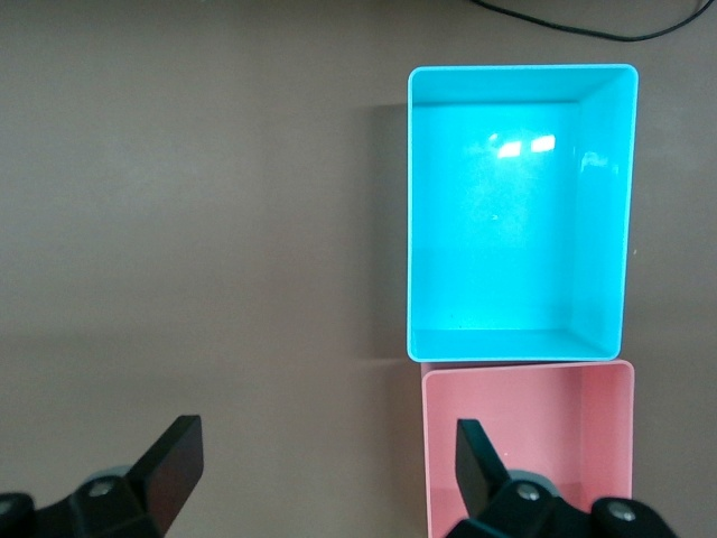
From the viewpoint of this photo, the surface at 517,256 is 0.573 m away.
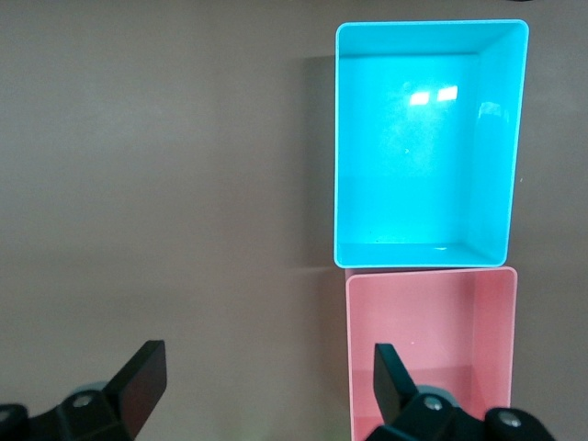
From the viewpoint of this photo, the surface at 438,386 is 0.637 m away.
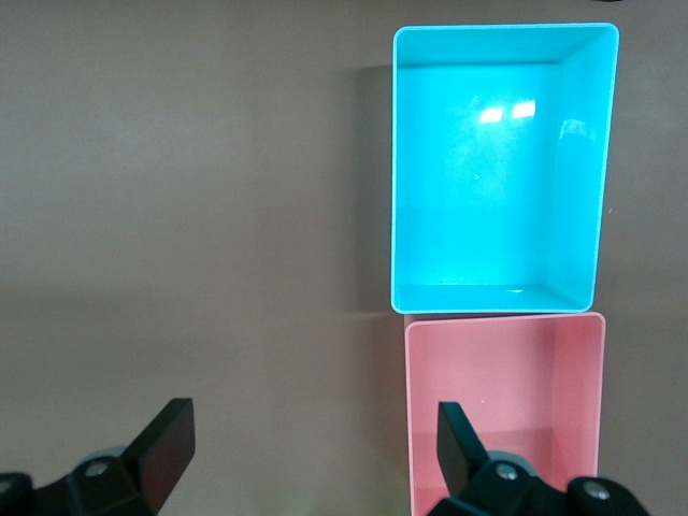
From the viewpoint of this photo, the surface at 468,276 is 0.591 m away.
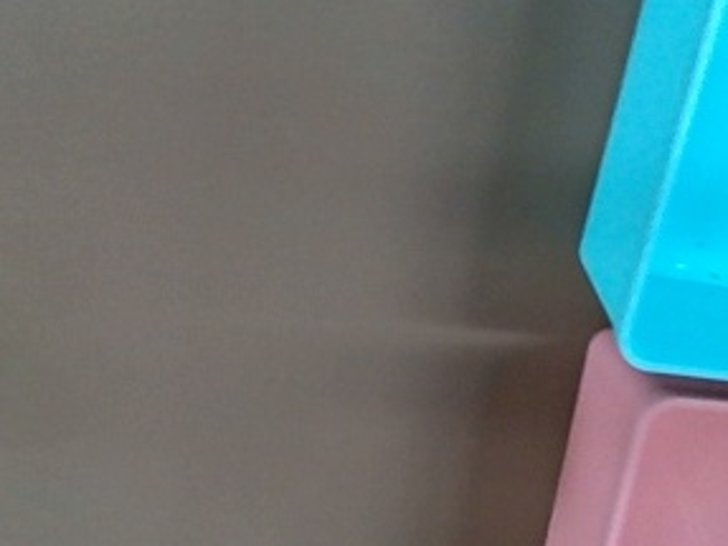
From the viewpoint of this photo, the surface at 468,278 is 0.500 m away.
